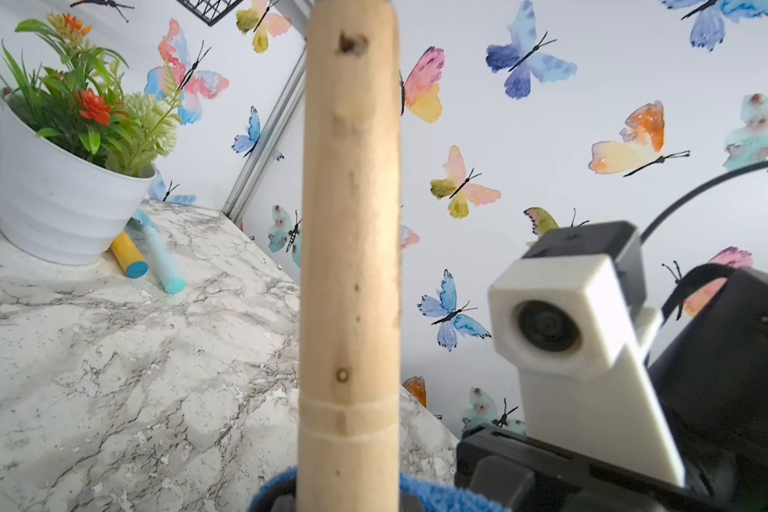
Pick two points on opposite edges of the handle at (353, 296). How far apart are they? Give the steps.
True size: about 1.7 cm
Edge pixels: (301, 296), (399, 297)
Apparent size = sqrt((399 - 301)^2 + (297 - 296)^2) = 98 px
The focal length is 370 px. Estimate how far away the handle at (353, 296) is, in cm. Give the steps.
Distance = focal length * true size / apparent size = 370 * 1.7 / 98 = 6.4 cm
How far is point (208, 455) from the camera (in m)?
0.314
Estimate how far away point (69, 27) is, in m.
0.307
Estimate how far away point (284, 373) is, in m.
0.475
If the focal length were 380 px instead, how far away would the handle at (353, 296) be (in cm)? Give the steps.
Distance = focal length * true size / apparent size = 380 * 1.7 / 98 = 6.6 cm
